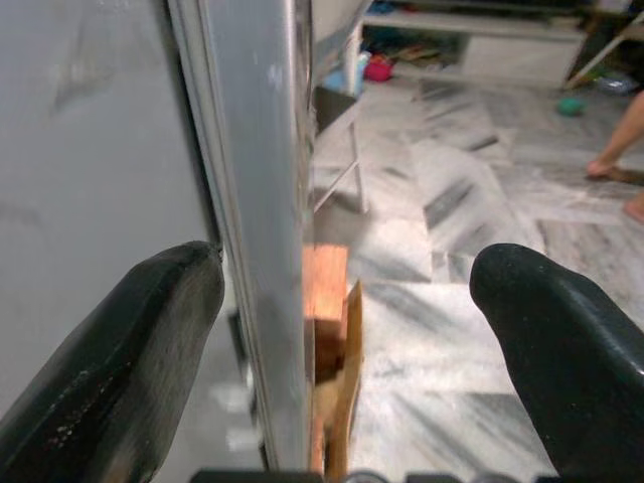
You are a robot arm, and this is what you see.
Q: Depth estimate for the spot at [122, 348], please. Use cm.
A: Roughly 6.1cm
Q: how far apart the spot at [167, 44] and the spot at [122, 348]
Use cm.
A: Roughly 9.6cm
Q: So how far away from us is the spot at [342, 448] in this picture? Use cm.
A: Roughly 73.2cm
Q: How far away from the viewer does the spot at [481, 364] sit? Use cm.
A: Roughly 93.3cm
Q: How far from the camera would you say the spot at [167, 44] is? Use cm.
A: Roughly 12.0cm
